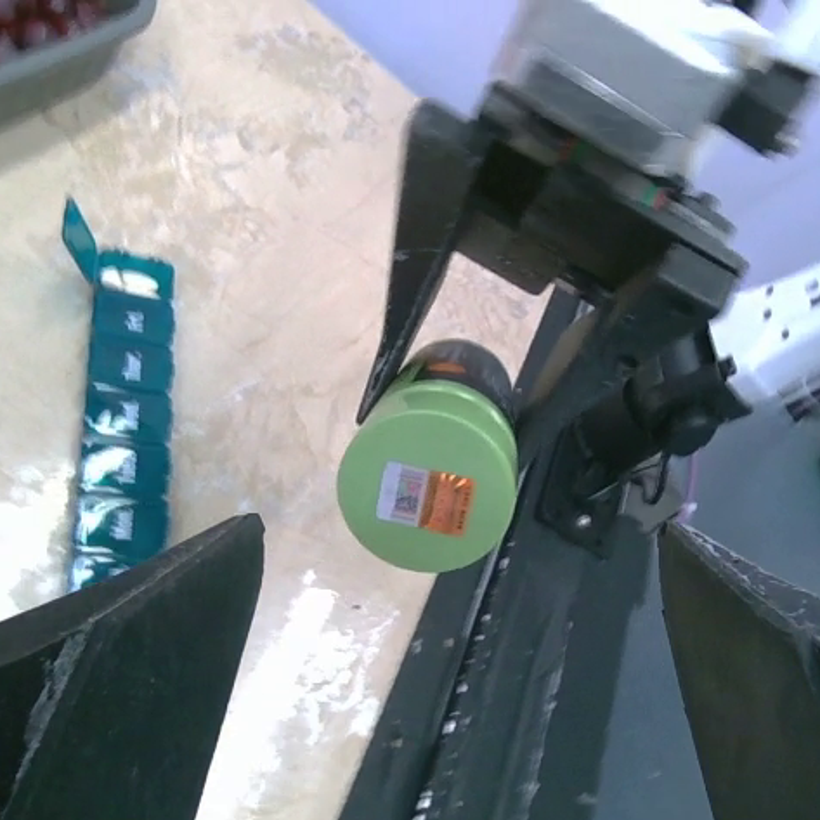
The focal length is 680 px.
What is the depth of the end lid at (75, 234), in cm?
35.9
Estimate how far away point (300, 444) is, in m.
0.41
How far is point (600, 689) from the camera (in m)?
0.46
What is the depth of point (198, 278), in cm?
42.1
